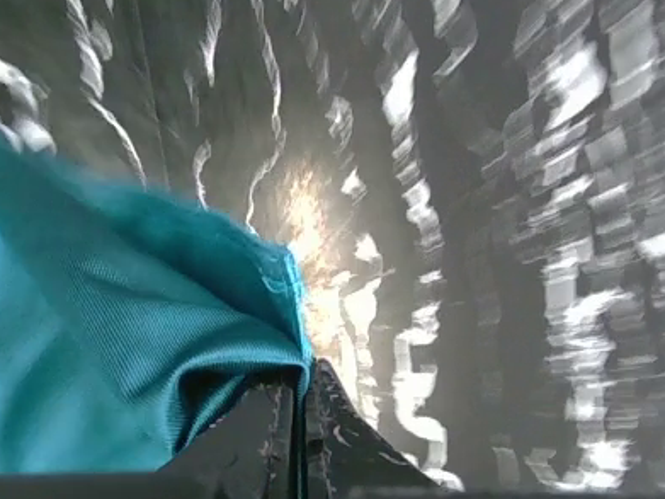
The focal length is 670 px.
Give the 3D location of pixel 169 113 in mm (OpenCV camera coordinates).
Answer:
(-70, -58, 284)

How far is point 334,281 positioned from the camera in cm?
33.4

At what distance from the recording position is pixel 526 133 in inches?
15.31

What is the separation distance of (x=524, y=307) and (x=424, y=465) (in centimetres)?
11.2

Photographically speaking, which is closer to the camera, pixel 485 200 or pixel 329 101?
pixel 329 101

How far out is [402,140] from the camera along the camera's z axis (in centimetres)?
34.6

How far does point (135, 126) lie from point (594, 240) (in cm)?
29.5

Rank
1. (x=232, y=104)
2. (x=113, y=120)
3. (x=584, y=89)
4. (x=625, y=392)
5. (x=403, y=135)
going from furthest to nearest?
(x=625, y=392)
(x=584, y=89)
(x=403, y=135)
(x=232, y=104)
(x=113, y=120)

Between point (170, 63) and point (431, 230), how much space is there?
160 mm

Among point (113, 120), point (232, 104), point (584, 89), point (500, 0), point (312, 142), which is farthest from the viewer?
point (584, 89)

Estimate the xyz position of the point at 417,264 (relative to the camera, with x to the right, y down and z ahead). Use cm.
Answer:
(4.5, 0.9, 35.9)

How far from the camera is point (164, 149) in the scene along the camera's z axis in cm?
28.5

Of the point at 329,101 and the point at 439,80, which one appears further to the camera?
the point at 439,80

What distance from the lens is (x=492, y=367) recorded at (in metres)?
0.395

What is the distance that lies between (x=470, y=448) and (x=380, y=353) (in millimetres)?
95

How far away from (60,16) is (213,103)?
0.069m

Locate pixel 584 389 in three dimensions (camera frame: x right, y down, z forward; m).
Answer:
(0.167, 0.093, 0.439)

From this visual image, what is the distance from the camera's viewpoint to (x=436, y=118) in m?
0.355

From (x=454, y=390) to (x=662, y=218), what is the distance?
0.202 meters

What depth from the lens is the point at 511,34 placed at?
1.231 ft

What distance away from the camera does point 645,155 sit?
17.48 inches

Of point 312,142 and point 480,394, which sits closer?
point 312,142

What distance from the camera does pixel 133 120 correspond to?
0.277 m
